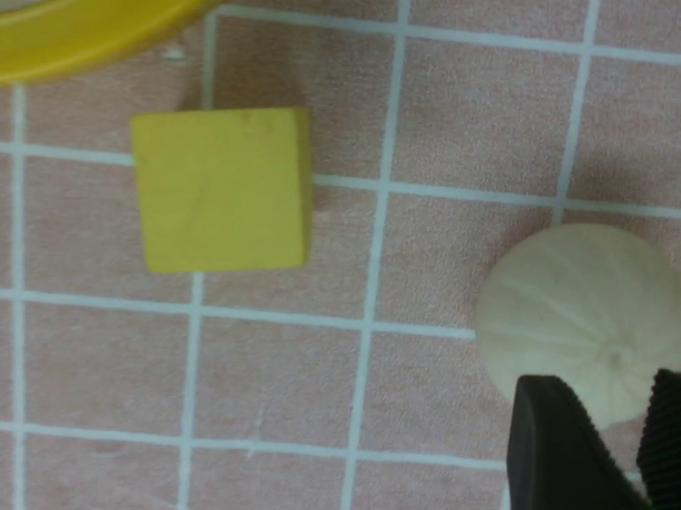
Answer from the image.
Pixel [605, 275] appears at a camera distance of 141 mm.
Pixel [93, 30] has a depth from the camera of 149 mm.
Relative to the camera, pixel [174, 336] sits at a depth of 179 mm.
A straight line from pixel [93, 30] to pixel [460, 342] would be 121 mm long.
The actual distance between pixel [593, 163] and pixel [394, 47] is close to 60 mm.
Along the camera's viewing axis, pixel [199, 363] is 181 mm out.
